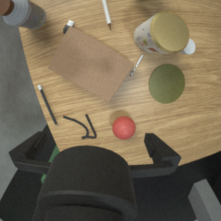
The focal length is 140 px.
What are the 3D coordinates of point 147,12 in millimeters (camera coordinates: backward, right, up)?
(-250, 84, 217)

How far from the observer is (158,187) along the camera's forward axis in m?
1.67

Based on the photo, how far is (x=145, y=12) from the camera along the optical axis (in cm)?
25.0

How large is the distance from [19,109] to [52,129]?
49.5 cm

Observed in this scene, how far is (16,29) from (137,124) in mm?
966

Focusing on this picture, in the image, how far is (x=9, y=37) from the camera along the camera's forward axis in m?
0.60

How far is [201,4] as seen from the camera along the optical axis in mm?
232

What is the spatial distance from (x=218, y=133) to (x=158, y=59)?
0.36 meters

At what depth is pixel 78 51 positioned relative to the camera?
0.797ft

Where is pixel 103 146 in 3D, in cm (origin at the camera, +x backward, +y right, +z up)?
(-38.8, -2.0, -10.2)

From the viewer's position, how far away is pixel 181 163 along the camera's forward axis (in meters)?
0.44

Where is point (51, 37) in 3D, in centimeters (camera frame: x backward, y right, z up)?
(-26.4, -12.9, 16.5)

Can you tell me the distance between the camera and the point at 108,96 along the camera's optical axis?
28.3cm

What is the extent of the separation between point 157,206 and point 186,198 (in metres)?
0.56

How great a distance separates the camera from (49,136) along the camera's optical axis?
49.03 inches

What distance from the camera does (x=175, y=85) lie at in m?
0.32

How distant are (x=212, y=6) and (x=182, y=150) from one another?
449 mm

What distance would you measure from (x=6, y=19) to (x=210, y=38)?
0.46 metres
